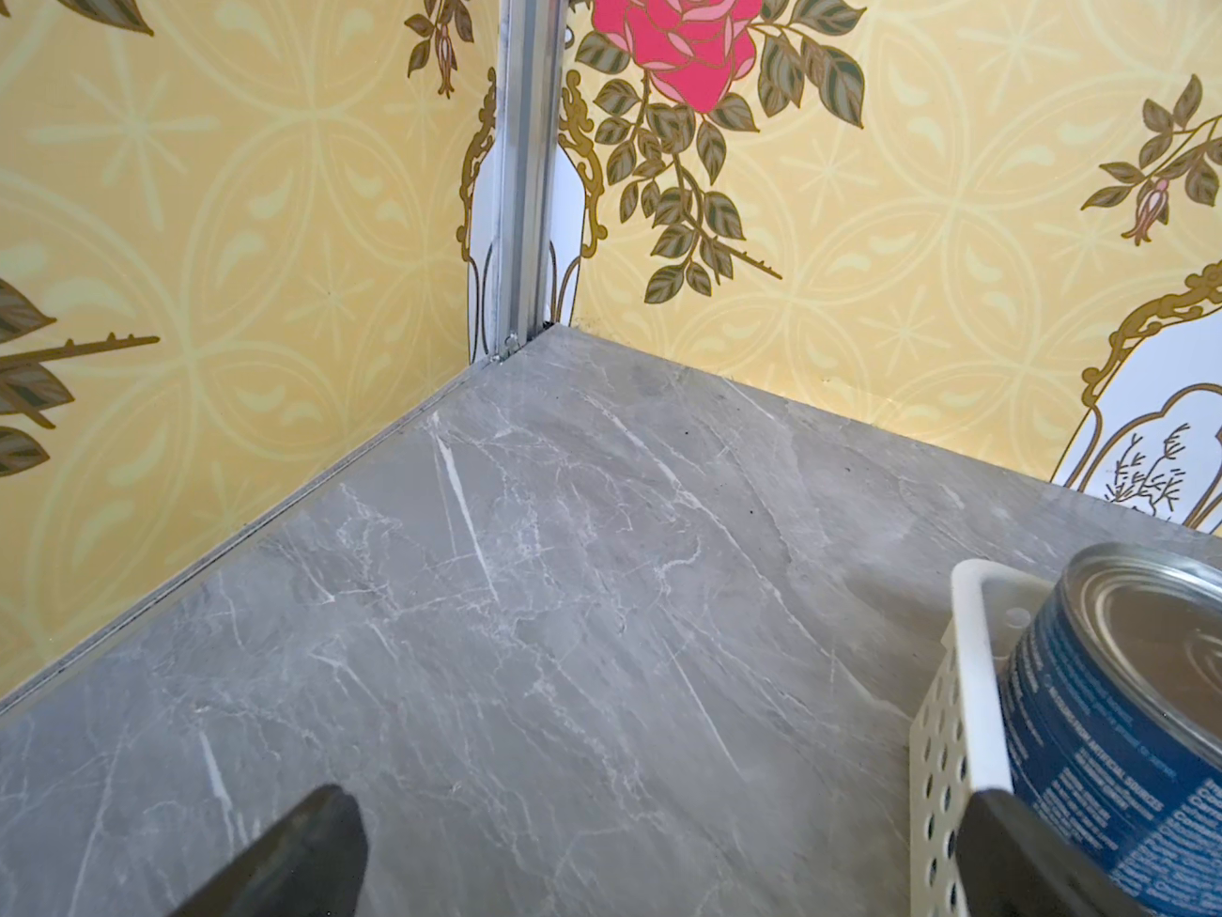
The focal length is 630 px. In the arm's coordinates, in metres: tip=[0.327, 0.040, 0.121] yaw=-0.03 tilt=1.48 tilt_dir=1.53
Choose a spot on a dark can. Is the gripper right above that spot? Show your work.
Dark can: pixel (1212, 747)
Spot straight below the gripper: below the picture
Offset right in the picture ≈ 0.132 m
Offset up in the picture ≈ 0.035 m
Picture right, in the arm's axes = (cos(yaw), sin(yaw)) = (cos(-0.03), sin(-0.03)) = (1.000, -0.030)
Picture up, in the arm's axes = (-sin(yaw), cos(yaw)) = (0.030, 1.000)
Move = offset right · picture right + offset up · picture up = 0.132 · (1.000, -0.030) + 0.035 · (0.030, 1.000) = (0.133, 0.031) m
New position = tip + move = (0.327, 0.040) + (0.133, 0.031) = (0.460, 0.071) m
Length of the move = √(0.133² + 0.031²) = 0.137 m
Lined up (within 0.02 m)? 0.137 ≥ 0.02, so no
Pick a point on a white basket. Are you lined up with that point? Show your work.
White basket: pixel (974, 738)
Spot straight below the gripper: below the picture
Offset right in the picture ≈ 0.096 m
Offset up in the picture ≈ 0.055 m
Picture right, in the arm's axes = (cos(yaw), sin(yaw)) = (cos(-0.03), sin(-0.03)) = (1.000, -0.030)
Picture up, in the arm's axes = (-sin(yaw), cos(yaw)) = (0.030, 1.000)
Move = offset right · picture right + offset up · picture up = 0.096 · (1.000, -0.030) + 0.055 · (0.030, 1.000) = (0.098, 0.052) m
New position = tip + move = (0.327, 0.040) + (0.098, 0.052) = (0.425, 0.092) m
Length of the move = √(0.098² + 0.052²) = 0.111 m
Lined up (within 0.02 m)? 0.111 ≥ 0.02, so no
